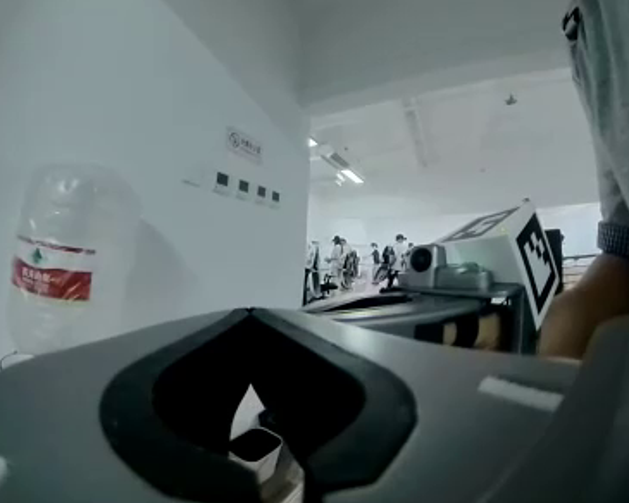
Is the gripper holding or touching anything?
It isn't clear that it's holding anything, though a whitish, paper-like piece shows in the dark opening at the bottom of the view.

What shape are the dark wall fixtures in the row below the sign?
They are square.

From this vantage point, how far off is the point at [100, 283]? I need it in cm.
Depth: 39.8 cm.

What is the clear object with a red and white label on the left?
It is a large clear plastic water bottle.

